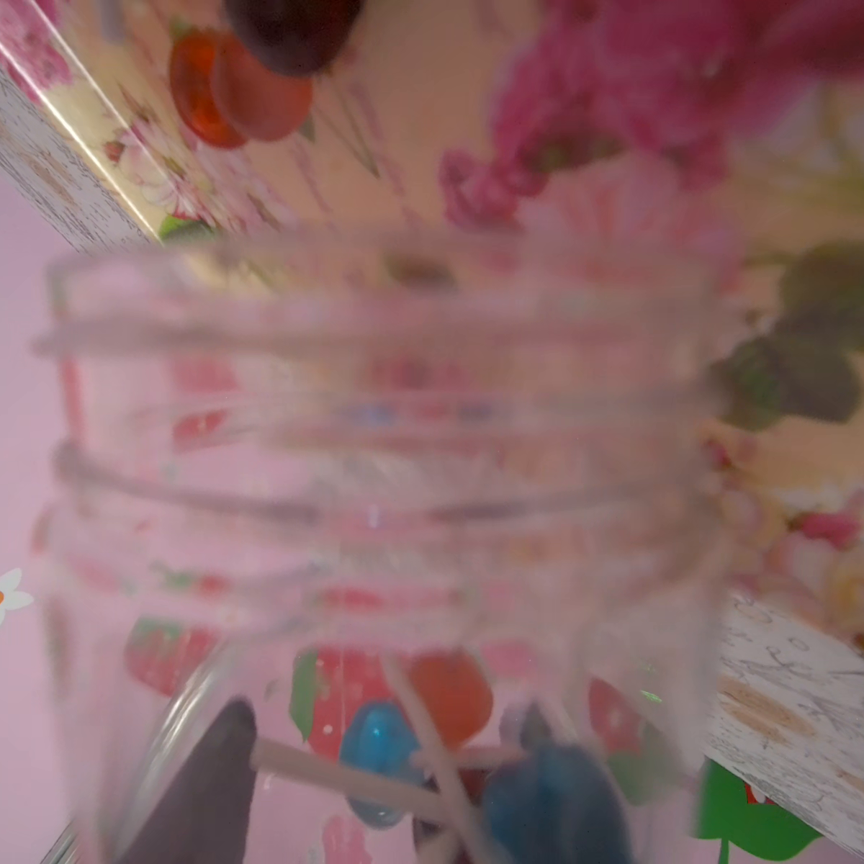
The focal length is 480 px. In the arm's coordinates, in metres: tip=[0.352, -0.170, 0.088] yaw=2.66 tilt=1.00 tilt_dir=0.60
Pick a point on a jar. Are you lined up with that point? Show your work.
Jar: pixel (291, 688)
Where the gripper would land if it went straight down: (570, 418)
Gap right in the image ≈ -0.019 m
Gap up in the image ≈ -0.028 m
Image right, in the arm's axes = (cos(yaw), sin(yaw)) = (cos(2.66), sin(2.66)) = (-0.886, 0.463)
Image up, in the arm's axes = (-sin(yaw), cos(yaw)) = (-0.463, -0.886)
Move = gap right × image right + gap up × image up = -0.019 × (-0.886, 0.463) + (-0.028) × (-0.463, -0.886) = (0.030, 0.016) m
Target = tip + move = (0.352, -0.170) + (0.030, 0.016) = (0.382, -0.154) m
Distance to move = √(0.030² + 0.016²) = 0.034 m
Lined up (within 0.02 m)? 0.034 ≥ 0.02, so no
